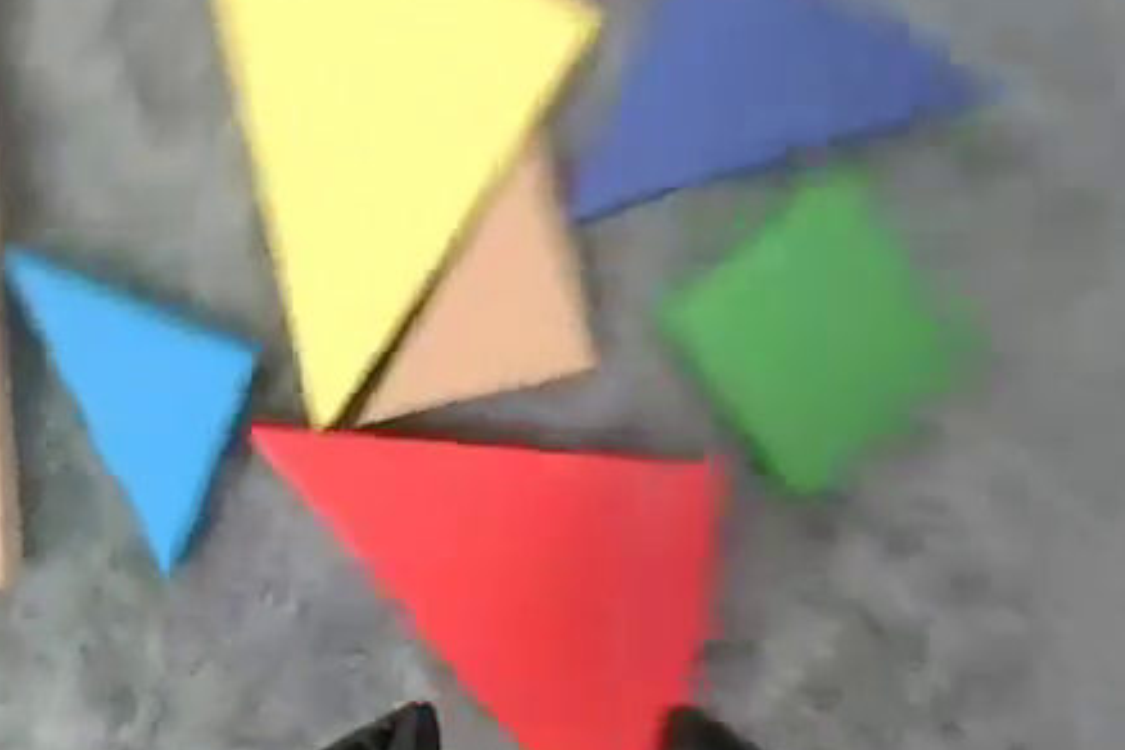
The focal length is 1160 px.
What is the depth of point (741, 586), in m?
0.191
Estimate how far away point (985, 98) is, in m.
0.184
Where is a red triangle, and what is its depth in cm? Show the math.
Pixel: (553, 571)
Endpoints: (443, 652), (660, 463)
Span in pixels = sqrt((660 - 443)^2 + (652 - 463)^2) = 288 px
Actual span ≈ 4.5 cm
Depth = focal length * actual span / span in pixels = 1160 * 4.5 / 288 = 18.1 cm
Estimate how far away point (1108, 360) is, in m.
0.193
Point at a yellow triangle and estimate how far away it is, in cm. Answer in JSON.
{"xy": [399, 68], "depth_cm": 17.0}
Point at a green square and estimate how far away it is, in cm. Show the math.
Pixel: (815, 337)
Endpoints: (747, 242), (899, 430)
Span in pixels = sqrt((899 - 747)^2 + (430 - 242)^2) = 242 px
Actual span ≈ 3.9 cm
Depth = focal length * actual span / span in pixels = 1160 * 3.9 / 242 = 18.7 cm
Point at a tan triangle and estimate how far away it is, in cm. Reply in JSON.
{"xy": [502, 324], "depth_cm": 17.8}
